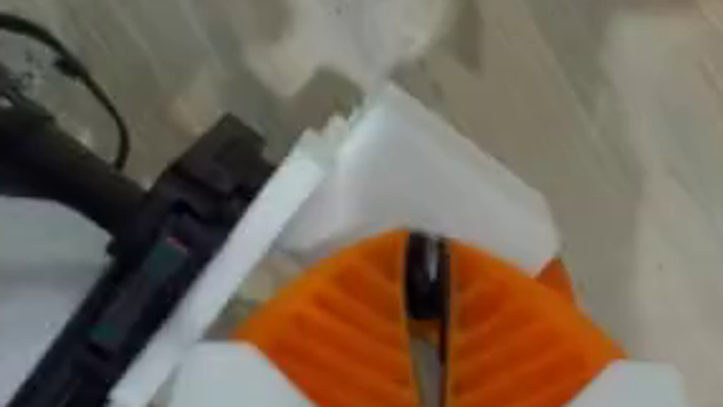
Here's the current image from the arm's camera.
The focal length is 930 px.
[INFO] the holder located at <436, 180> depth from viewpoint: 20.8cm
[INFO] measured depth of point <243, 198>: 20.7cm
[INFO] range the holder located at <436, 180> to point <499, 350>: 5.9cm
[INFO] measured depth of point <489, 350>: 15.9cm
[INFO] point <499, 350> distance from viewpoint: 15.8cm
